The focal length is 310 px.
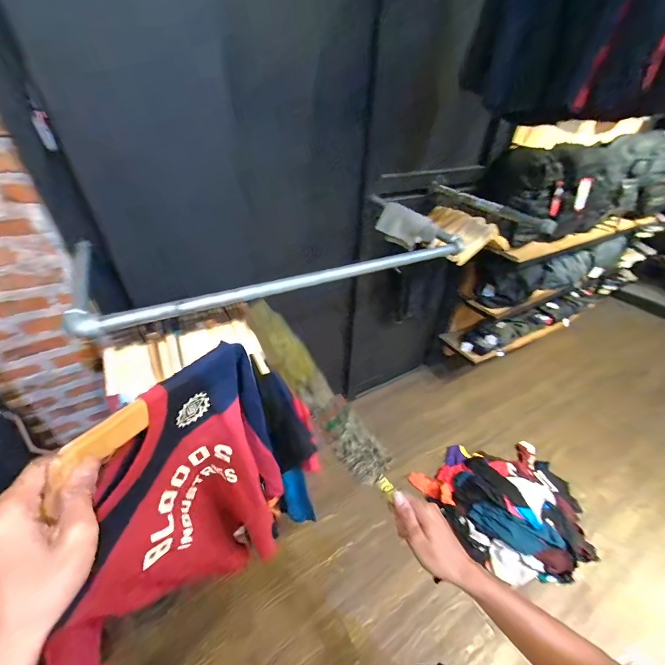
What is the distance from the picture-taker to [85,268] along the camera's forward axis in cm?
77.3

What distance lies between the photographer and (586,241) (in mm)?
1695

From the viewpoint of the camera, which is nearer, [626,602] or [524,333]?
[626,602]

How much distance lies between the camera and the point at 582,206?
4.945 feet

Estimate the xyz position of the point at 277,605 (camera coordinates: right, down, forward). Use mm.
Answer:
(-214, 1057, 1213)

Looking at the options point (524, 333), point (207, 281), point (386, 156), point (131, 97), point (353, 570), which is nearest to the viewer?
point (131, 97)

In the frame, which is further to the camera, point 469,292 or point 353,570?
point 469,292

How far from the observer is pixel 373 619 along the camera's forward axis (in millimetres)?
1192

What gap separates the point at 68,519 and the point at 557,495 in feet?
5.970

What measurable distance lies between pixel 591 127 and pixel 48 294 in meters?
2.500

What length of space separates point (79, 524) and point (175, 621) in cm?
130.1

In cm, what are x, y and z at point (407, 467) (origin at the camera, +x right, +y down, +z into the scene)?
(56.0, 100.4, 233.2)

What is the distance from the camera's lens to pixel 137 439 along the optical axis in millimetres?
304

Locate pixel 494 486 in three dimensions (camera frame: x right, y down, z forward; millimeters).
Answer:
(704, 667, 1358)

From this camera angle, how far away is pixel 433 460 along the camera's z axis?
2284 mm

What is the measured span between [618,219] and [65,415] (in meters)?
2.730

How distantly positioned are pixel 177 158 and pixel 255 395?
0.782 m

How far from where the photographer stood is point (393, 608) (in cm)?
121.5

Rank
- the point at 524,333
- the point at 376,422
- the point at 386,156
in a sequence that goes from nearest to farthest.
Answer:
the point at 386,156
the point at 524,333
the point at 376,422

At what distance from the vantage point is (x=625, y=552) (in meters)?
1.310

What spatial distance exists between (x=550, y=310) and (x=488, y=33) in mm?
1629

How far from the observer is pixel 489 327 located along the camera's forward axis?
1784 mm
